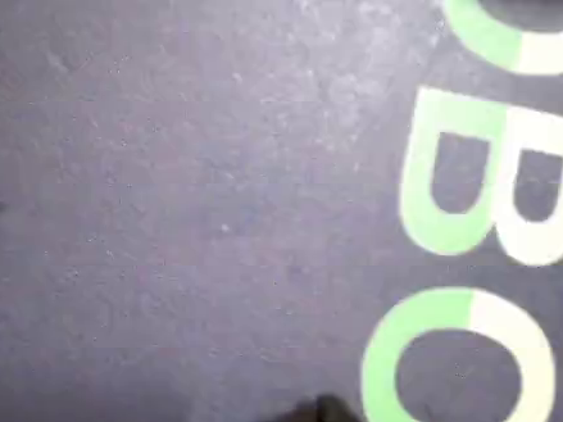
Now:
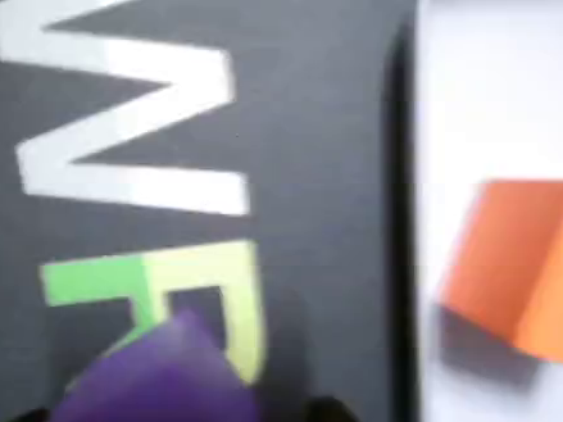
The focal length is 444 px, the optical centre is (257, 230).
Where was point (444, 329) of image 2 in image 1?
out of view
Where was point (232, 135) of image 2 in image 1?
out of view
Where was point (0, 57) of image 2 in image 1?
out of view
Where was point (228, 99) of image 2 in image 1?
out of view
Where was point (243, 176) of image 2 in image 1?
out of view
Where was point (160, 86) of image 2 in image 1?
out of view
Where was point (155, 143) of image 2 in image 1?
out of view
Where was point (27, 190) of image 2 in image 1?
out of view
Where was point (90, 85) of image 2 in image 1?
out of view
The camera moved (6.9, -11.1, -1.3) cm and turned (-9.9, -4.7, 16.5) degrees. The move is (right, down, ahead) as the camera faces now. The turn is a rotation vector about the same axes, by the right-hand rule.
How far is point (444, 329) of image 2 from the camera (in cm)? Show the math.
In image 1: out of view, so can't triangulate
Estimated depth ≈ 9.7 cm
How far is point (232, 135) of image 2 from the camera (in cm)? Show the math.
In image 1: out of view, so can't triangulate
Estimated depth ≈ 9.4 cm
